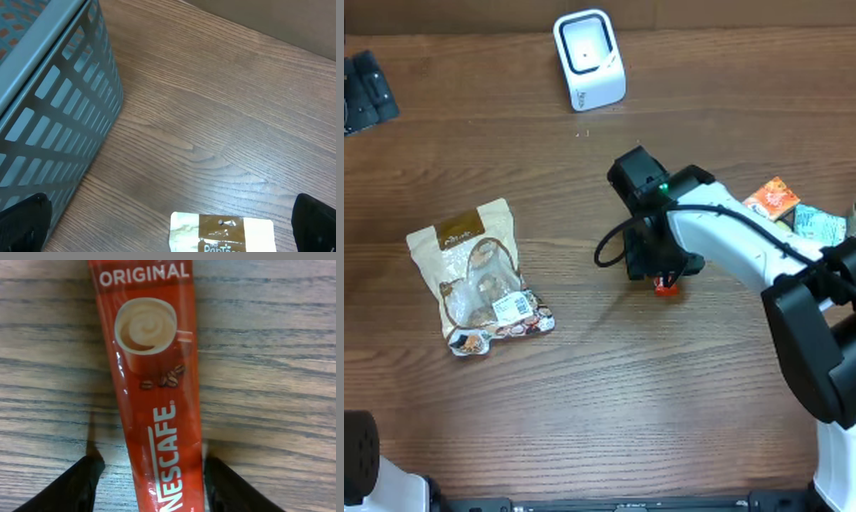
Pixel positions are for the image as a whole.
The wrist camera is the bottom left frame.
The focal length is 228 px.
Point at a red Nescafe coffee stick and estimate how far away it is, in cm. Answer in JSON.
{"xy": [156, 379], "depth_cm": 7.1}
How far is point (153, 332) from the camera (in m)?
0.066
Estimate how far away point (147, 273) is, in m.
0.062
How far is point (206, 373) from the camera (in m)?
0.083
